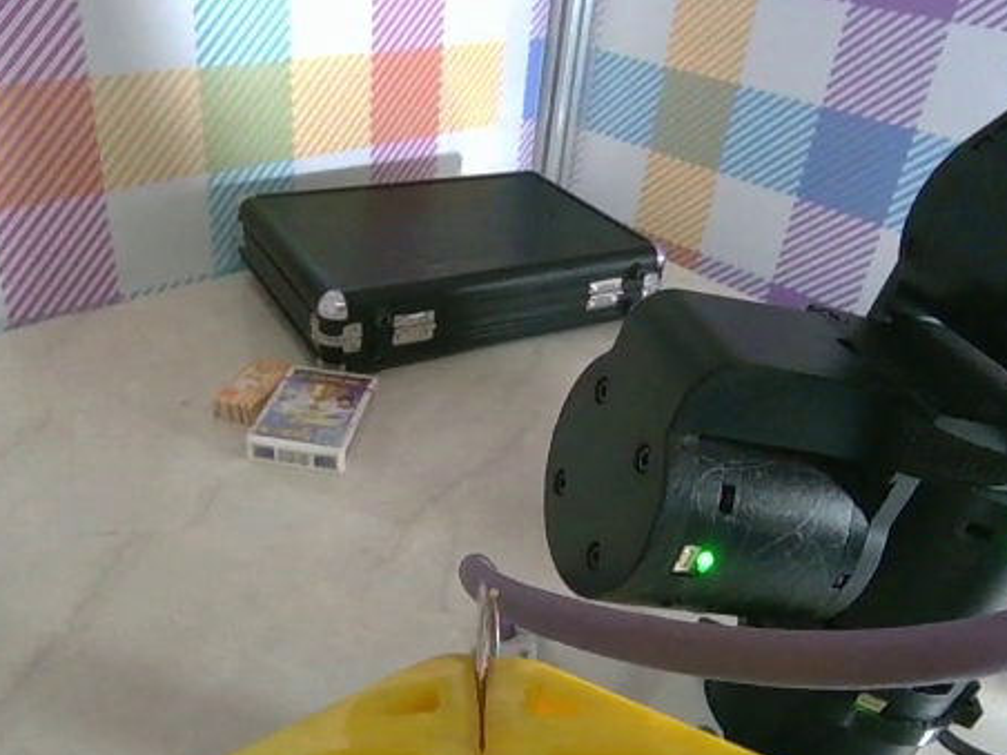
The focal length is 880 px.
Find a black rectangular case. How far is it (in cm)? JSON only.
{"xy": [406, 272], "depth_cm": 62.2}
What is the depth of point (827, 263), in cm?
83.8
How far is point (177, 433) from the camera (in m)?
0.55
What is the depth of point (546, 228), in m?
0.73
